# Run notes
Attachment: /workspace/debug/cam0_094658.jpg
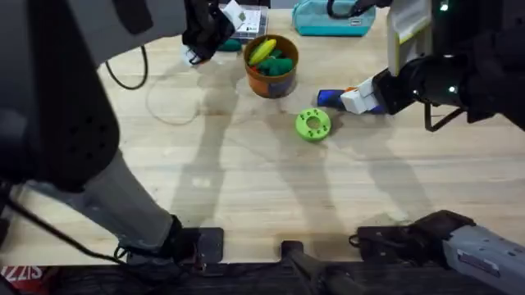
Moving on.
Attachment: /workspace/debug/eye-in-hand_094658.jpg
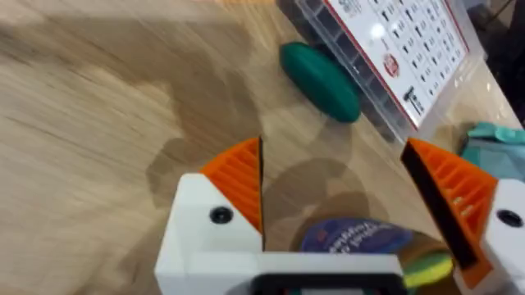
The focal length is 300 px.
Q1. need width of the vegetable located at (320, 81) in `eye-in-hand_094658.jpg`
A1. 0.036 meters

